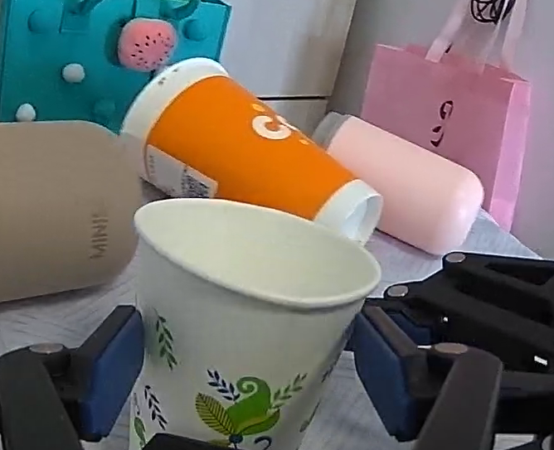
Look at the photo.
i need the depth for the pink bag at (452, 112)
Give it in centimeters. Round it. 95 cm.
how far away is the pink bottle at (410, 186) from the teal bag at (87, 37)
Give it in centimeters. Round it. 48 cm.
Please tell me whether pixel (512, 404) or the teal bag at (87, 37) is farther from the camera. The teal bag at (87, 37).
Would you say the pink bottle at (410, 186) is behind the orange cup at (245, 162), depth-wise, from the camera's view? Yes.
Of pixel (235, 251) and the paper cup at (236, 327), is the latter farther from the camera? No.
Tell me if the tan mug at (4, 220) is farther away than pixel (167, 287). Yes.
